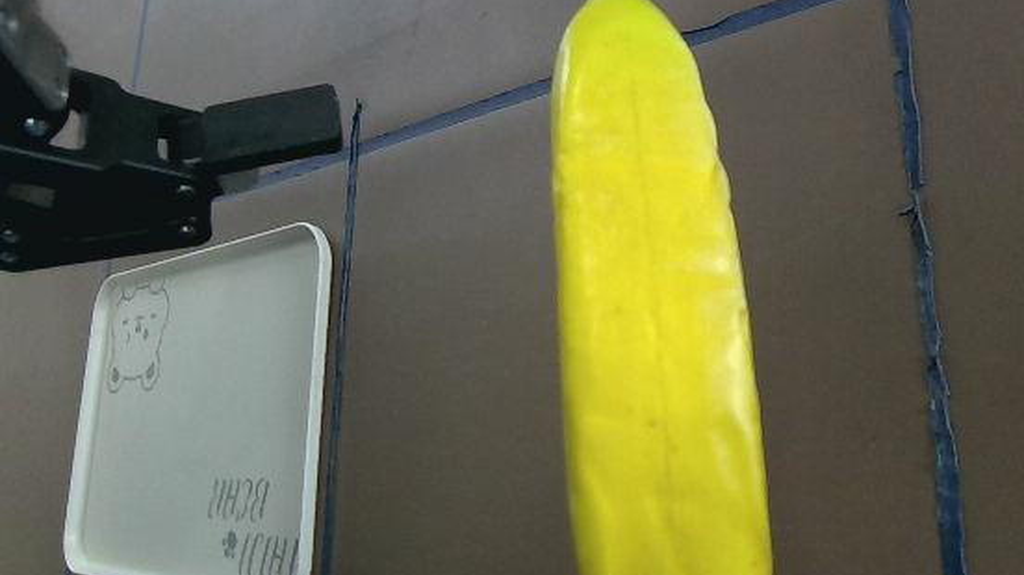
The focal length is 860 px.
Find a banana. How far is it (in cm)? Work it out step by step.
Pixel: (657, 364)
Endpoints: (560, 326), (747, 312)
Apparent span = √((747 − 560)² + (326 − 312)²) = 188 px
Physical span ≈ 2.8 cm
Depth = focal length × physical span / apparent span = 860 × 2.8 / 188 = 12.8 cm
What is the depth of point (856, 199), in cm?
37.7
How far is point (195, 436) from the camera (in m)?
0.69
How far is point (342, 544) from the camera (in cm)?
55.0
